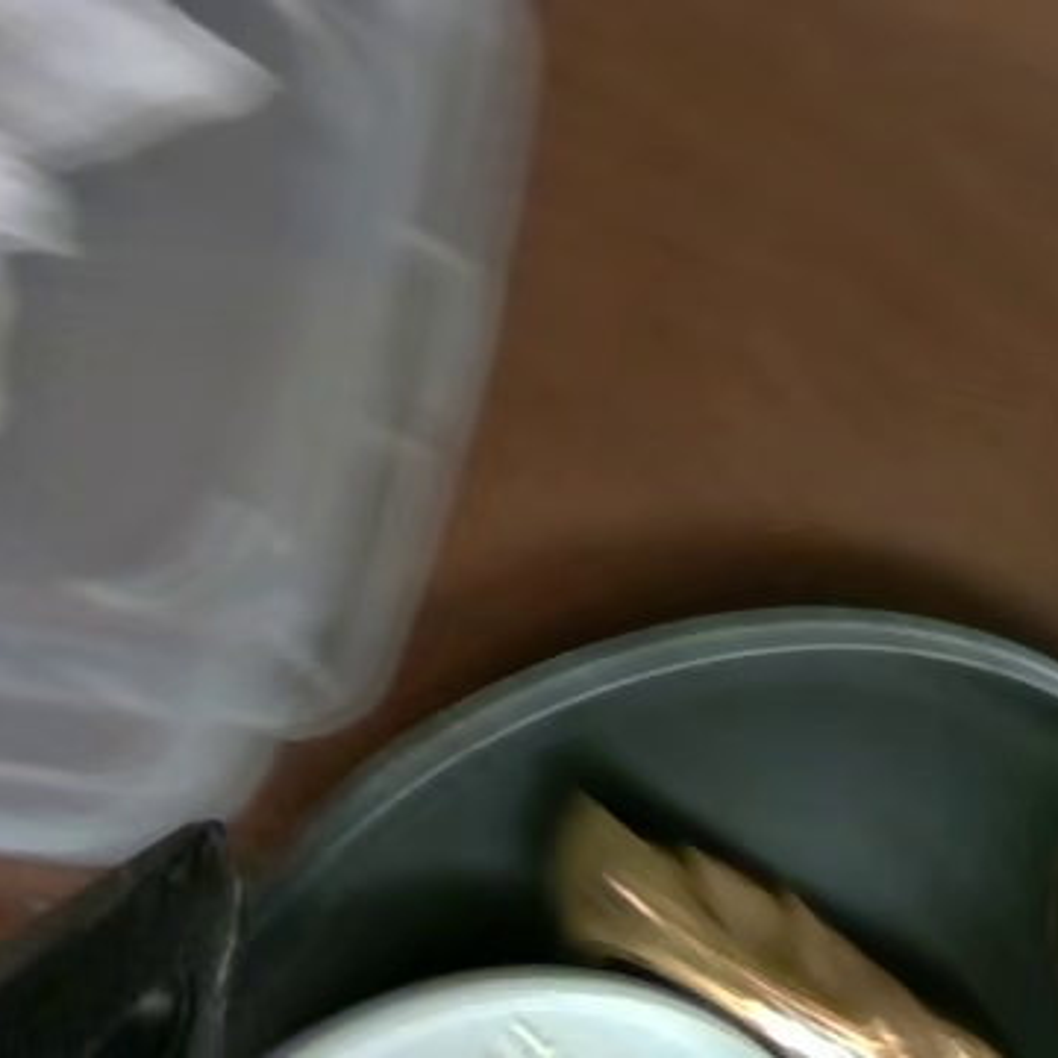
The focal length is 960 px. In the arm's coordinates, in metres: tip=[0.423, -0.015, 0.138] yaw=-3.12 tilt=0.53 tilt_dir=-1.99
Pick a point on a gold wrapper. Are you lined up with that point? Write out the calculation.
Gold wrapper: pixel (665, 912)
Going straight down, the gripper lands at: (503, 675)
Offset right in the image: about 0.038 m
Offset up in the image: about -0.057 m
Image right, in the arm's axes = (cos(yaw), sin(yaw)) = (cos(-3.12), sin(-3.12)) = (-1.000, -0.022)
Image up, in the arm's axes = (-sin(yaw), cos(yaw)) = (0.022, -1.000)
Move = offset right * image right + offset up * image up = 0.038 * (-1.000, -0.022) + (-0.057) * (0.022, -1.000) = (-0.039, 0.056) m
Target = tip + move = (0.423, -0.015) + (-0.039, 0.056) = (0.384, 0.041) m
Distance to move = sqrt((-0.039)^2 + 0.056^2) = 0.068 m
Lined up (within 0.02 m)? 0.068 >= 0.02, so no
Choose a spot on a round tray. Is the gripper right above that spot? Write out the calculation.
Round tray: pixel (868, 750)
Going straight down, the gripper lands at: (503, 675)
Offset right in the image: about 0.100 m
Offset up in the image: about -0.023 m
Image right, in the arm's axes = (cos(yaw), sin(yaw)) = (cos(-3.12), sin(-3.12)) = (-1.000, -0.022)
Image up, in the arm's axes = (-sin(yaw), cos(yaw)) = (0.022, -1.000)
Move = offset right * image right + offset up * image up = 0.100 * (-1.000, -0.022) + (-0.023) * (0.022, -1.000) = (-0.101, 0.021) m
Target = tip + move = (0.423, -0.015) + (-0.101, 0.021) = (0.322, 0.006) m
Distance to move = sqrt((-0.101)^2 + 0.021^2) = 0.103 m
Lined up (within 0.02 m)? 0.103 >= 0.02, so no
